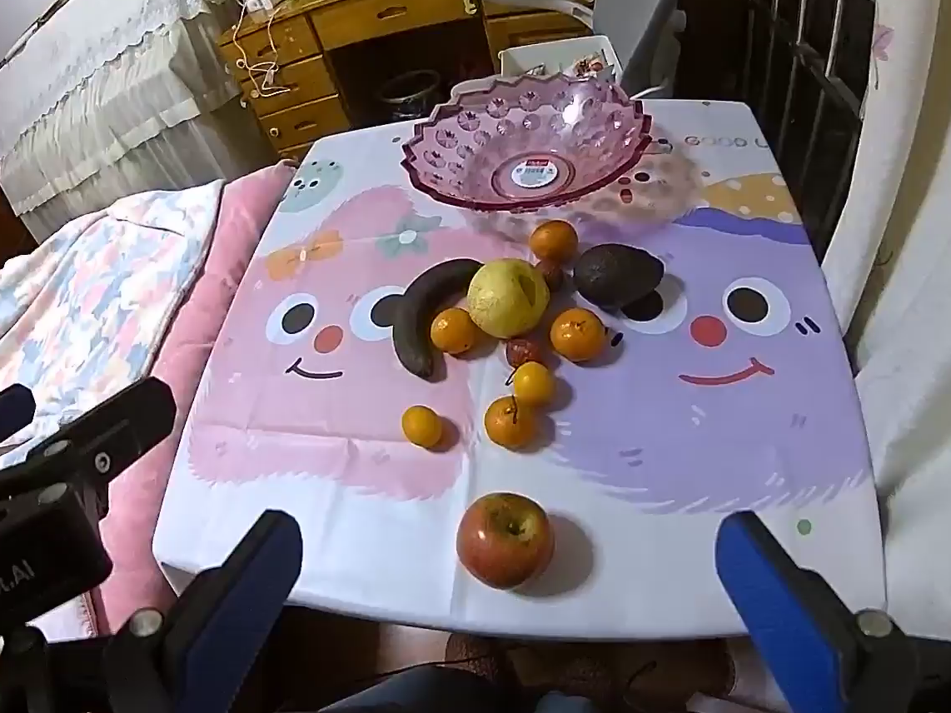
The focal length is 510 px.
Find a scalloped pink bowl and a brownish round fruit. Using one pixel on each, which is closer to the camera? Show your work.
Scalloped pink bowl: pixel (533, 142), depth ≈ 59.3 cm
Brownish round fruit: pixel (505, 536), depth ≈ 31.4 cm
Depths: 31.4 < 59.3
Closer to the camera: brownish round fruit
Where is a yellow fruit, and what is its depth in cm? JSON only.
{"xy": [422, 427], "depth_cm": 39.9}
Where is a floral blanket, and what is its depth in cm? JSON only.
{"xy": [149, 239], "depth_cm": 89.9}
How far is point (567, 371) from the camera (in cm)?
42.6
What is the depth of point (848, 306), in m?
0.381
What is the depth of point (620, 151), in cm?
50.9
